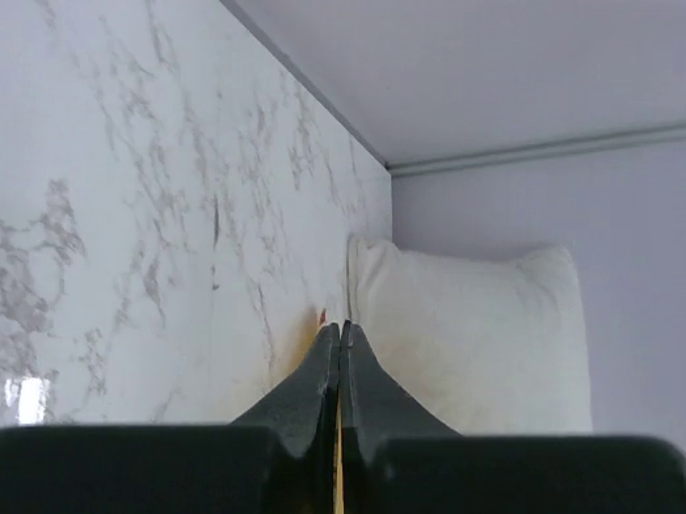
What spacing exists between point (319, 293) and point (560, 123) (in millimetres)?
489

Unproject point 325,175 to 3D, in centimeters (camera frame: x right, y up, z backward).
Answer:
(-2.2, 10.7, -68.1)

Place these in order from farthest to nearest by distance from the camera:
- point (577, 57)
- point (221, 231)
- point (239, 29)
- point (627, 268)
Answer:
1. point (627, 268)
2. point (577, 57)
3. point (239, 29)
4. point (221, 231)

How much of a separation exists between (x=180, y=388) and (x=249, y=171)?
22.2 centimetres

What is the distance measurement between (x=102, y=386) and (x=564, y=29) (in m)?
0.574

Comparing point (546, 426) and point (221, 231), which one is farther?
point (546, 426)

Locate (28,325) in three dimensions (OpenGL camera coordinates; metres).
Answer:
(-0.176, -0.039, -0.284)

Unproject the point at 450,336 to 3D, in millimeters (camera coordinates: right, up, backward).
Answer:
(139, -103, -660)

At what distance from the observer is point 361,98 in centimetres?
72.4

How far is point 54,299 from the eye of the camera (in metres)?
0.301

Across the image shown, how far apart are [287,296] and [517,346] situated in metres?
0.316

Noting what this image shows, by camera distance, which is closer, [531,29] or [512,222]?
[531,29]

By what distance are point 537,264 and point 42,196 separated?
2.243ft

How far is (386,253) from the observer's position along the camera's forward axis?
72.1 cm

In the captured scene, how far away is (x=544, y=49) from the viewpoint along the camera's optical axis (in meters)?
0.610

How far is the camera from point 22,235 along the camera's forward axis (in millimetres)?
287

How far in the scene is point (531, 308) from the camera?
0.700 meters

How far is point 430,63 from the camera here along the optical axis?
2.096 ft

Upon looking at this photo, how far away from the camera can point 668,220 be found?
0.804 meters

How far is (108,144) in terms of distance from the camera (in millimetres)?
349

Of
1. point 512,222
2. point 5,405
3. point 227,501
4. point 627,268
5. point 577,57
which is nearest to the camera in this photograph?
point 227,501

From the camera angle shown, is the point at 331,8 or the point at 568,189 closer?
the point at 331,8

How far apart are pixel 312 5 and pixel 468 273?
396mm
